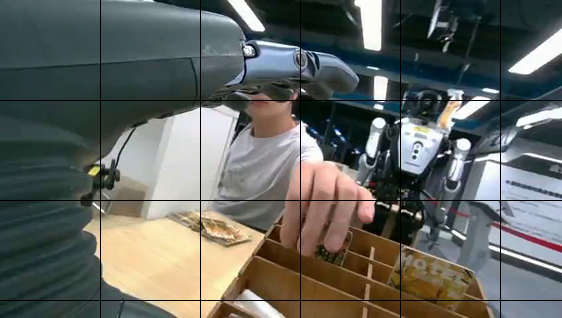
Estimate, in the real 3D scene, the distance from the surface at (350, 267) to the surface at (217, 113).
0.45 m

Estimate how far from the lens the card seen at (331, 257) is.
0.26 m

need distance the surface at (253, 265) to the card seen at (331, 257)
0.07 m

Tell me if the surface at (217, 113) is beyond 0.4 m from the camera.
yes

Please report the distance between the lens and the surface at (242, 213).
0.79 m

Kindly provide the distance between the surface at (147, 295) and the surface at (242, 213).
0.46 m

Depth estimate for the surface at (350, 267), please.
0.27 m

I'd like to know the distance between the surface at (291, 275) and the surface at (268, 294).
0.03 m

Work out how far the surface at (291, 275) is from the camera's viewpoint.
0.24 m

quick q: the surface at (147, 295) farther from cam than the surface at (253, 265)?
yes

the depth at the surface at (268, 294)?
0.25 m

